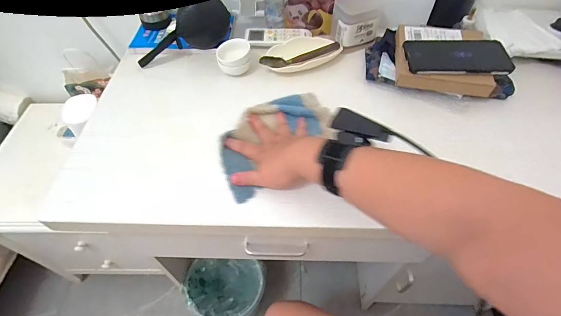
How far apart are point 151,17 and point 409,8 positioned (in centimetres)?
51.8

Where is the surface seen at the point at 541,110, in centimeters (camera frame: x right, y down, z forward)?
(42.5, -7.7, 50.3)

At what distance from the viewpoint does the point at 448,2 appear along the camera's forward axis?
58.5 centimetres

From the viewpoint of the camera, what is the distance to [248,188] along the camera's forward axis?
42.9 cm

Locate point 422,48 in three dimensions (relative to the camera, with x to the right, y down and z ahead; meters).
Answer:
(0.243, -0.187, 0.528)

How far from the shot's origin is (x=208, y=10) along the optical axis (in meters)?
0.56

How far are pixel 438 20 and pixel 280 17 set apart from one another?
313 millimetres

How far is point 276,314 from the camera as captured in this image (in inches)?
22.70

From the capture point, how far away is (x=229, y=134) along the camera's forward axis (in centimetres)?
47.6

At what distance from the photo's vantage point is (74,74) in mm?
737

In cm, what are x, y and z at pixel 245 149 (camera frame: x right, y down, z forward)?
(-5.2, -1.2, 45.1)

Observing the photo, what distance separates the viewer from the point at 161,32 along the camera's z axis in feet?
2.11

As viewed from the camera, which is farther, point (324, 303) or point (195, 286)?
point (324, 303)

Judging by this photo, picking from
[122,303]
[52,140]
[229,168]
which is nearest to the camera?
[229,168]

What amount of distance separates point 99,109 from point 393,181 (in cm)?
48.4

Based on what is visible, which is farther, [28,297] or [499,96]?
[28,297]

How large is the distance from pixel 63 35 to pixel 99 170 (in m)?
0.56

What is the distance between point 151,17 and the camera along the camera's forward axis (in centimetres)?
63.9

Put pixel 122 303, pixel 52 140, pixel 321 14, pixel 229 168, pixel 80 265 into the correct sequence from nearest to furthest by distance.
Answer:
pixel 229 168 < pixel 321 14 < pixel 52 140 < pixel 80 265 < pixel 122 303

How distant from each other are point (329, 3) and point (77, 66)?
0.59 m

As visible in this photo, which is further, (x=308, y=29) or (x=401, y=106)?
(x=308, y=29)

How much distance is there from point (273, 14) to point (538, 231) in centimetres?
55.9

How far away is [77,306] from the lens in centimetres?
102.4
